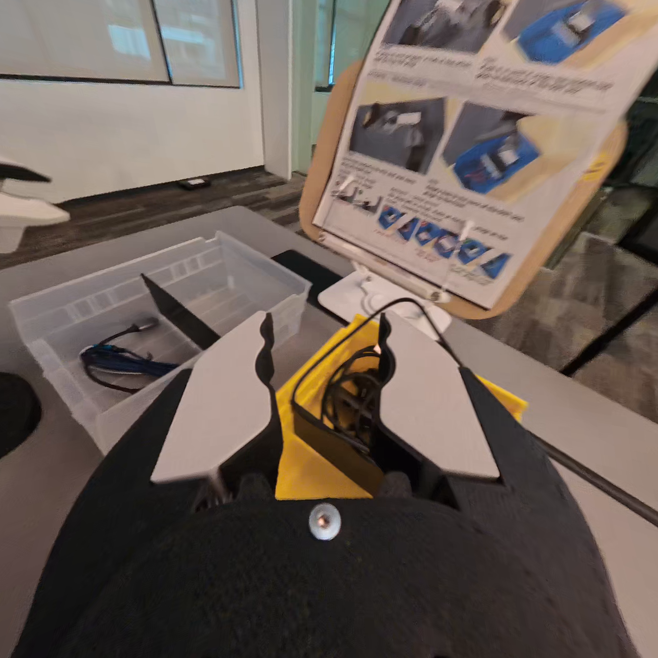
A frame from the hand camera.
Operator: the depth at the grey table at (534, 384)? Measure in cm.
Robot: 44.5cm or so.
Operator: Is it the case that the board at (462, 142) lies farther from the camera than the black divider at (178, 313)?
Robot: Nope.
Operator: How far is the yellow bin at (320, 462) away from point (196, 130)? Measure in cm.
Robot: It comes to 328.0cm.
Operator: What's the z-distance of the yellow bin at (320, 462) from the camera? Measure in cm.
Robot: Estimated at 32.4cm.
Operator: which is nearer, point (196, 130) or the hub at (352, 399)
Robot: It's the hub at (352, 399).
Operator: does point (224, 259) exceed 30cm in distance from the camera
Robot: Yep.
